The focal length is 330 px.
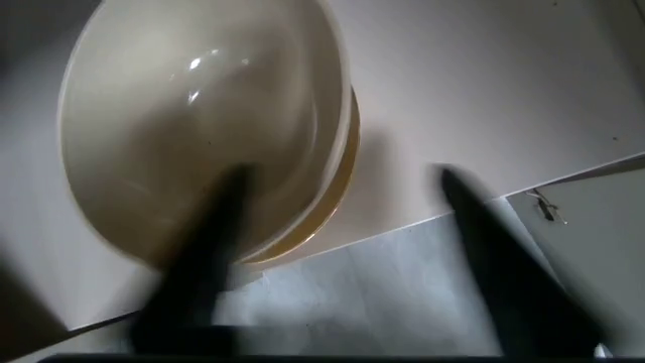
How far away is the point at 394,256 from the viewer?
22.61 inches

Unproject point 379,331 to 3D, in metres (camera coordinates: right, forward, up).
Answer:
(0.101, 0.572, -0.261)

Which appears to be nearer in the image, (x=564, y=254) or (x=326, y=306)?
(x=564, y=254)

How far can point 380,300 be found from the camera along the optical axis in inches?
22.67

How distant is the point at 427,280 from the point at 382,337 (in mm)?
127

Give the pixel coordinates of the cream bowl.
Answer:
(192,120)

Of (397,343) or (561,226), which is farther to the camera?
(397,343)

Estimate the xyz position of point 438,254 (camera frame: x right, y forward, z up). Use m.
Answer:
(0.197, 0.553, -0.123)

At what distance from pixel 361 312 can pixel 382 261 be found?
9.8 cm

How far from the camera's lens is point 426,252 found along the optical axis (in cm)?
55.9

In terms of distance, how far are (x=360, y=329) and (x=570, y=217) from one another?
15.53 inches

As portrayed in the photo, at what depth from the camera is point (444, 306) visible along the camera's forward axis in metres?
0.543

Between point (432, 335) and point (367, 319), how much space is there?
0.362 ft

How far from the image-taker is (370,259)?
58.5cm

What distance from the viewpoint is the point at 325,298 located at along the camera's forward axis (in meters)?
0.603

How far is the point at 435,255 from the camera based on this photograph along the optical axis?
0.554 meters

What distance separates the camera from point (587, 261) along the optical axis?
0.305m

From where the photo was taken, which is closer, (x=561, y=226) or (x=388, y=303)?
(x=561, y=226)
